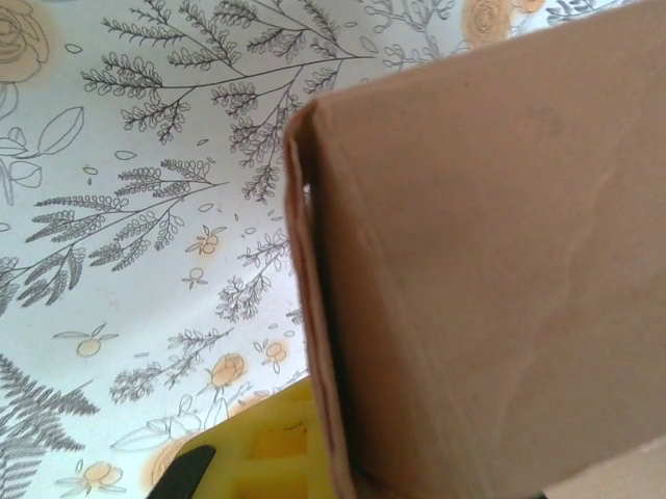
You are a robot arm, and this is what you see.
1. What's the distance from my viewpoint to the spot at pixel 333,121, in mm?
62mm
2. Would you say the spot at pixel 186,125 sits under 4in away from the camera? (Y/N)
N
